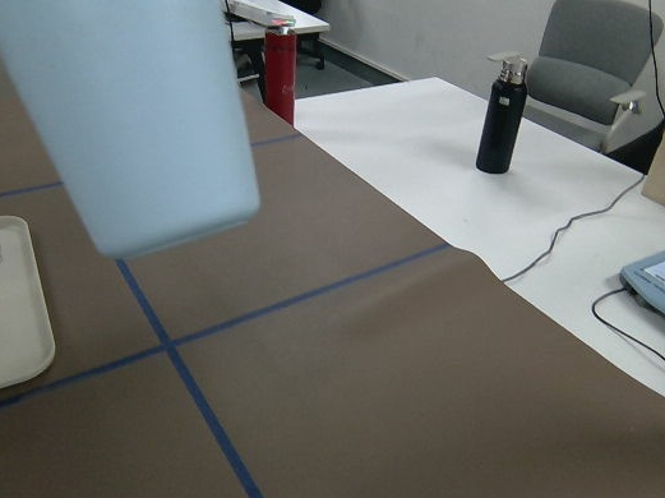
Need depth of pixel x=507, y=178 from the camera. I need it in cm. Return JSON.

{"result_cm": 122.2}

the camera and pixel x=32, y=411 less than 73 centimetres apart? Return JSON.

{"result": true}

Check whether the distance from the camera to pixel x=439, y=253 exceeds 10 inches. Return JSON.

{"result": true}

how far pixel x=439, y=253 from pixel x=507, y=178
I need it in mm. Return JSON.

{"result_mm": 504}

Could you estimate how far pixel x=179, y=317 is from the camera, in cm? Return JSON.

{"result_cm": 65.9}

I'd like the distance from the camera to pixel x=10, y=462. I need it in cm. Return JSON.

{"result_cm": 49.8}

